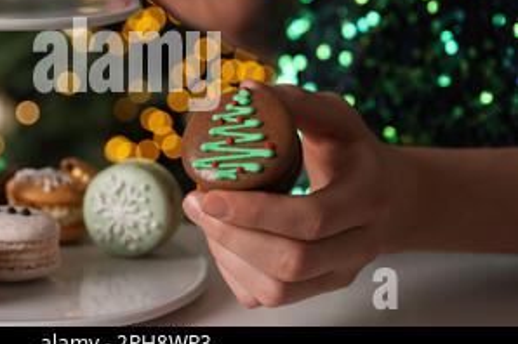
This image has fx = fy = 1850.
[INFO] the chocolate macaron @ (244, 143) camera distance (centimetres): 72.1
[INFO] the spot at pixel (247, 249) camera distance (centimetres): 72.6
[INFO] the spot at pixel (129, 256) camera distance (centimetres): 85.8
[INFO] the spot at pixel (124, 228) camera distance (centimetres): 85.1
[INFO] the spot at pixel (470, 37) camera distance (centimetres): 88.6
